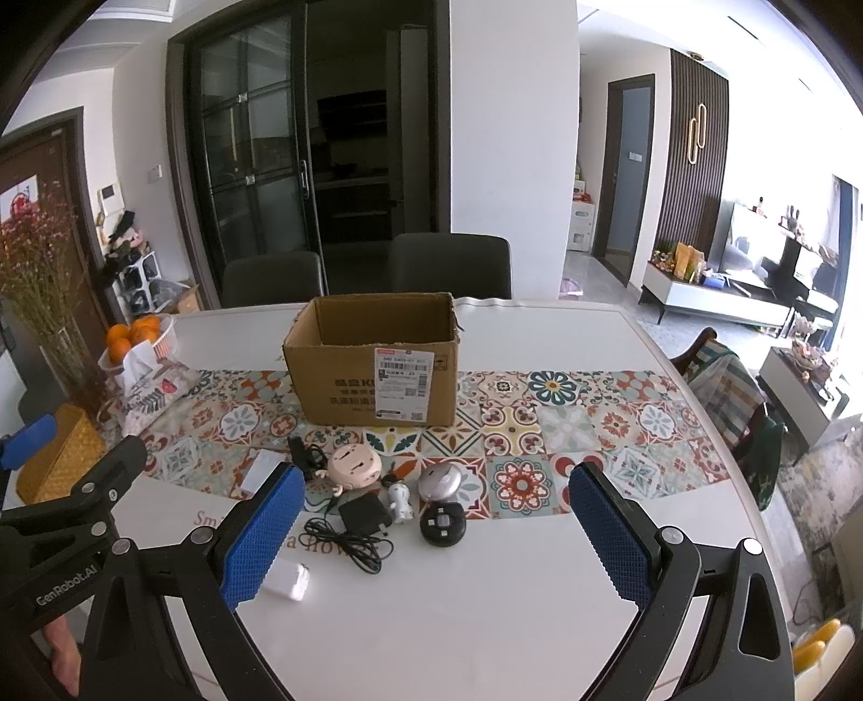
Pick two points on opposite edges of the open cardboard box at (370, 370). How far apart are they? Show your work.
Real span: about 20.4 cm
Edges: (370, 294), (371, 425)
Apparent span = sqrt((371 - 370)^2 + (425 - 294)^2) = 131 px
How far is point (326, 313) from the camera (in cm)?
52.7
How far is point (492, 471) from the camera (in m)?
0.440
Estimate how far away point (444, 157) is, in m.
1.293
